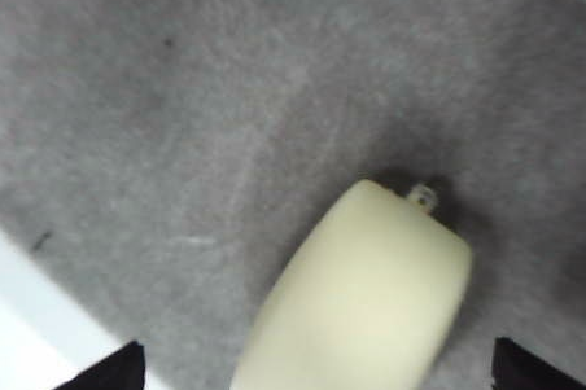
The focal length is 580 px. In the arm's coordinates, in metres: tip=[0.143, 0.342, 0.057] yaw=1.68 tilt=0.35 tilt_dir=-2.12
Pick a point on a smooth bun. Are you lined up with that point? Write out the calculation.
Smooth bun: pixel (351, 323)
Where the gripper would land: (320, 359)
Gap right in the image ≈ 0.007 m
Gap up in the image ≈ 0.009 m
Image right, in the arm's axes = (cos(yaw), sin(yaw)) = (cos(1.68), sin(1.68)) = (-0.109, 0.994)
Image up, in the arm's axes = (-sin(yaw), cos(yaw)) = (-0.994, -0.109)
Move = gap right × image right + gap up × image up = 0.007 × (-0.109, 0.994) + 0.009 × (-0.994, -0.109) = (-0.010, 0.006) m
New position = tip + move = (0.143, 0.342) + (-0.010, 0.006) = (0.133, 0.348) m
Length of the move = √((-0.010)² + 0.006²) = 0.012 m
Lined up (within 0.02 m)? 0.012 < 0.02, so yes
